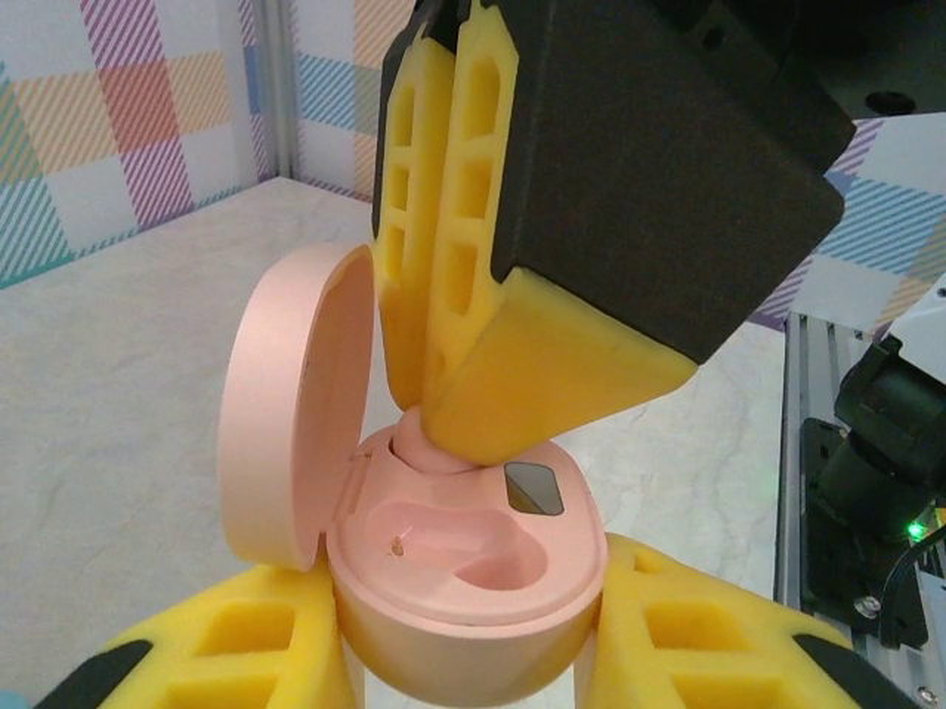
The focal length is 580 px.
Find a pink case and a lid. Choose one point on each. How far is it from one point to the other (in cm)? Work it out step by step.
Pink case: pixel (473, 590), depth ~ 7.1 cm
Lid: pixel (288, 412), depth ~ 6.2 cm
Offset across the image ~ 3.0 cm
Depth offset = 7.1 - 6.2 = 0.9 cm
Distance = sqrt(offset across the image**2 + depth offset**2) = sqrt(3.0**2 + 0.9**2) = 3.1 cm
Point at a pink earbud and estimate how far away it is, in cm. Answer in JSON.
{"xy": [424, 443], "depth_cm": 9.3}
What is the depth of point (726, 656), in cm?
6.0
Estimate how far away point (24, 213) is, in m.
0.58
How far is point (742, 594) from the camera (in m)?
0.07
